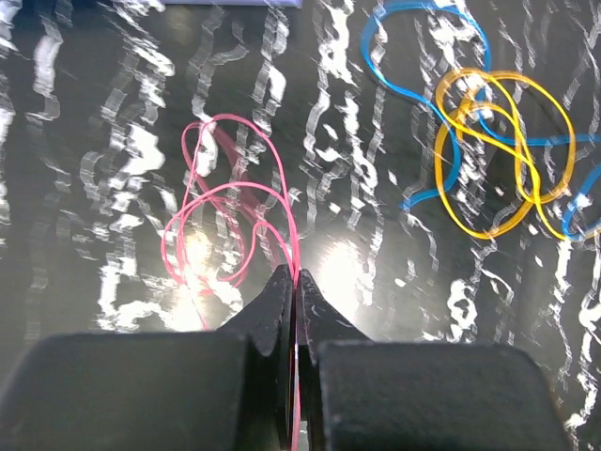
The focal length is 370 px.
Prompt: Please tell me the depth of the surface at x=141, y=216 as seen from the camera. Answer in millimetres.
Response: 318

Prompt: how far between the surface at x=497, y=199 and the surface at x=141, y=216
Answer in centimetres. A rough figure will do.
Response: 32

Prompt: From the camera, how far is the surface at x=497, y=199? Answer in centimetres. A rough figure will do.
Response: 34

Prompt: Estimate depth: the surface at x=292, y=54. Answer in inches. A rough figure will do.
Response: 13

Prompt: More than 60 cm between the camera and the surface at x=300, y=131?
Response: No

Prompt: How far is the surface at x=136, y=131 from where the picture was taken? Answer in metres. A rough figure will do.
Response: 0.32

